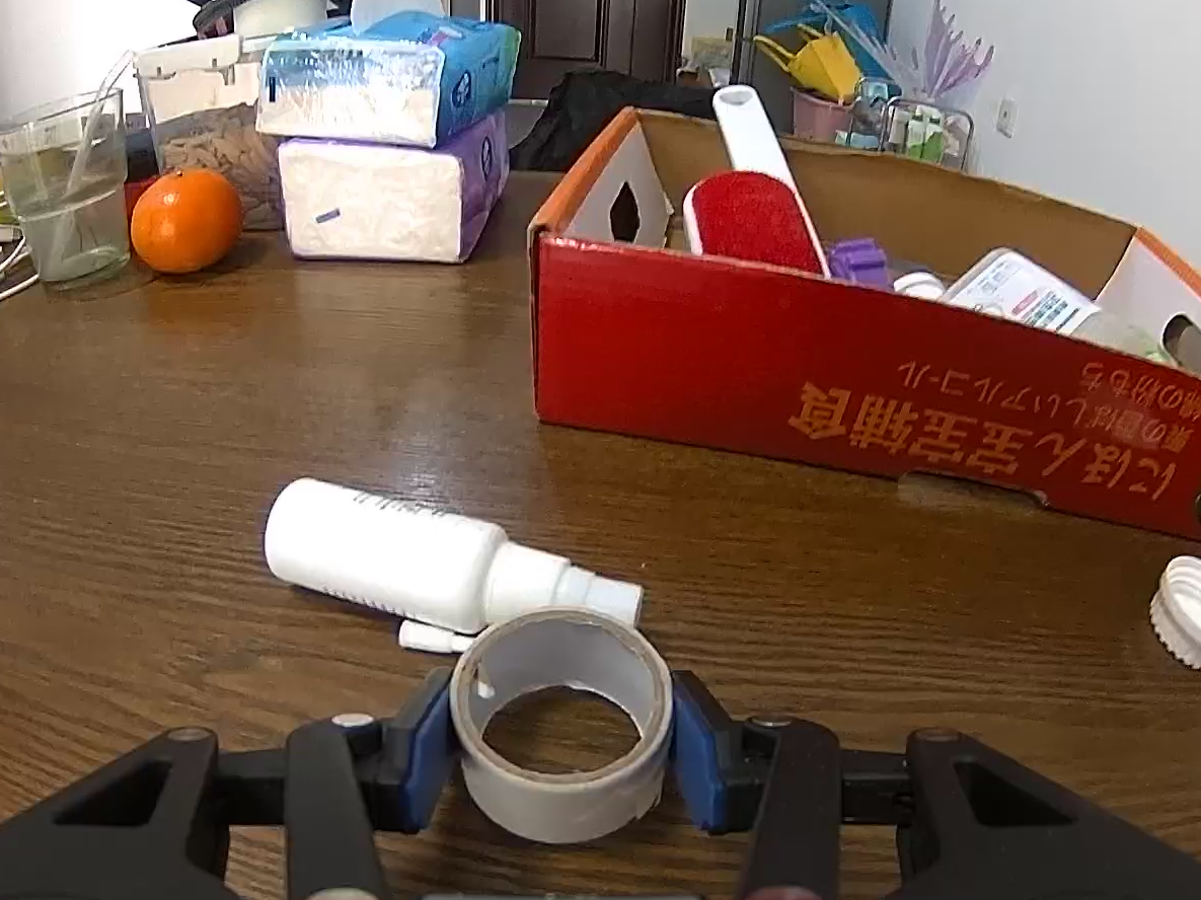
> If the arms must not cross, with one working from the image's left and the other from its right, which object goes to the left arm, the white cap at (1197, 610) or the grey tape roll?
The grey tape roll
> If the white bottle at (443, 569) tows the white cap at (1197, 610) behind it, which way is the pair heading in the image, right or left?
Left
